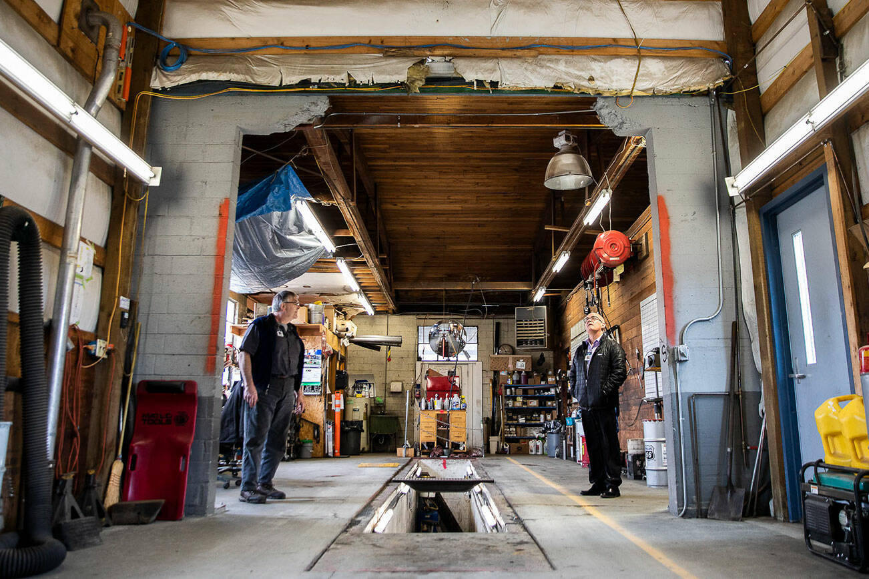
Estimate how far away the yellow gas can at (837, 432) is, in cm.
306.2
